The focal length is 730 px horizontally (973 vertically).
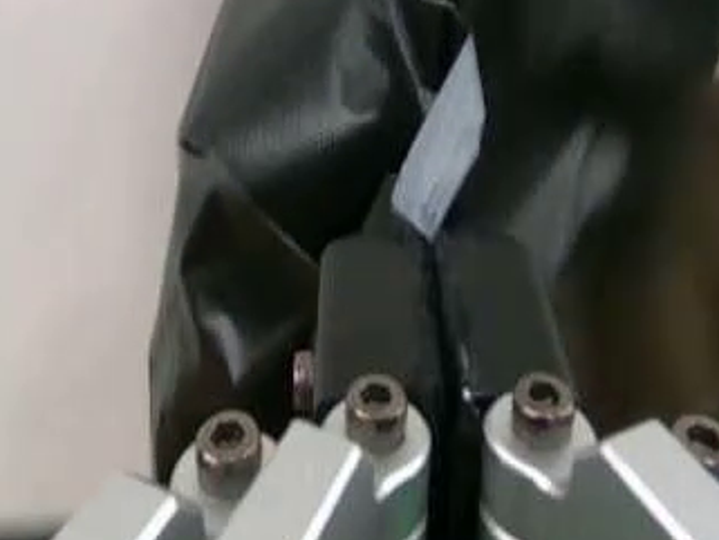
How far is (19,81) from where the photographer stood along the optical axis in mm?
391

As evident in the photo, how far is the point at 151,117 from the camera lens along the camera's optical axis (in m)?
0.419

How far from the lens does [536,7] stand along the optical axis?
16.45 inches

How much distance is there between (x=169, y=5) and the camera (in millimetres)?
397

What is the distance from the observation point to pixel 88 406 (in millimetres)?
488

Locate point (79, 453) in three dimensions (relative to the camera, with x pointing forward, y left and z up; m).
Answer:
(0.502, 0.192, -0.095)

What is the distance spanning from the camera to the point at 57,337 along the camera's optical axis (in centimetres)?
46.1

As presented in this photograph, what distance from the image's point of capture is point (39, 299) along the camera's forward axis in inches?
17.57

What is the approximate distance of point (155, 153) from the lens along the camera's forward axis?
1.408ft

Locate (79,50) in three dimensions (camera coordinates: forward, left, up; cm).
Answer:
(39.3, 15.4, 9.1)

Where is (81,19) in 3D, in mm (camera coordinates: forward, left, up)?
(387, 150, 102)

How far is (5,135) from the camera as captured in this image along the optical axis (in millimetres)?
400
